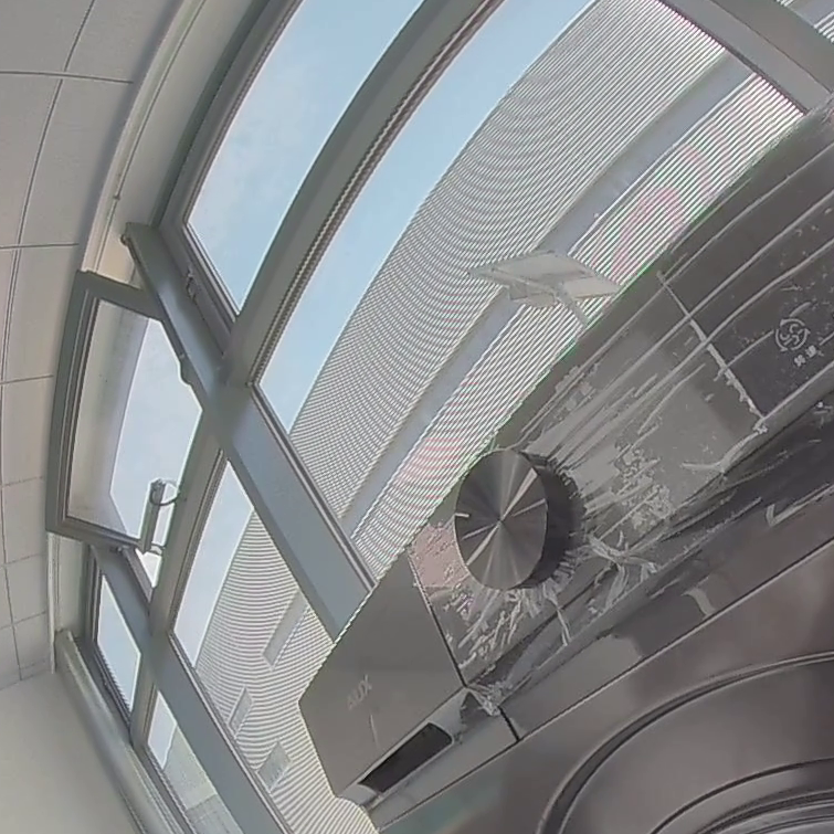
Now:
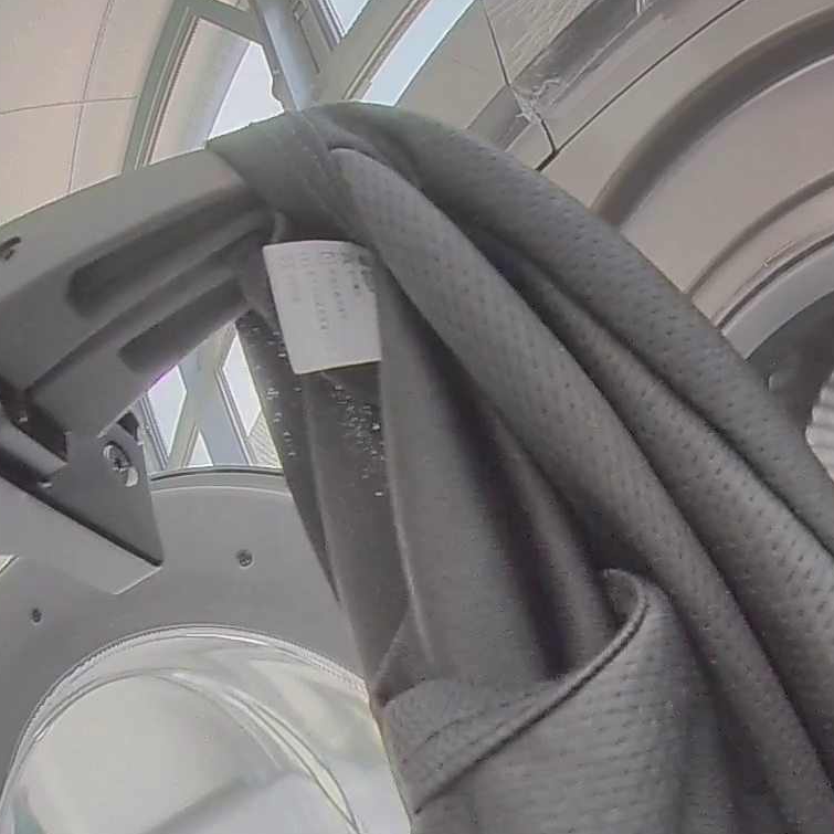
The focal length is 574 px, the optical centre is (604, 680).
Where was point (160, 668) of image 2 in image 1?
out of view
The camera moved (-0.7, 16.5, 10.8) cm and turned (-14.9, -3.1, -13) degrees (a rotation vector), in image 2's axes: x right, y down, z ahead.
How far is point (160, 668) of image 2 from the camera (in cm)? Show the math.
Same point in image 1: out of view, so can't triangulate
Depth by eye ≈ 24.7 cm
